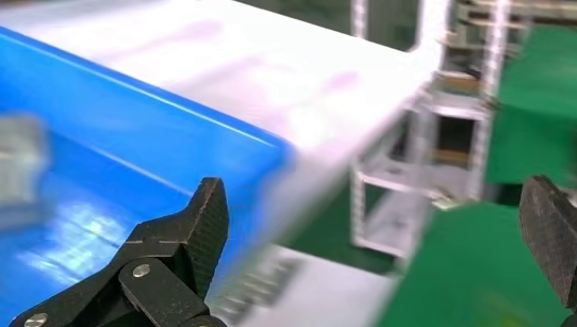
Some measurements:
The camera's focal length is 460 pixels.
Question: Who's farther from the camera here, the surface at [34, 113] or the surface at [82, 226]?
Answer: The surface at [34, 113]

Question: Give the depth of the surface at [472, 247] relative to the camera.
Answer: 771 mm

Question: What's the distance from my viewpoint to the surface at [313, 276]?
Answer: 947 mm

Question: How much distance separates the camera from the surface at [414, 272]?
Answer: 724 mm

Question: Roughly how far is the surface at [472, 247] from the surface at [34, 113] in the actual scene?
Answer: 665 mm

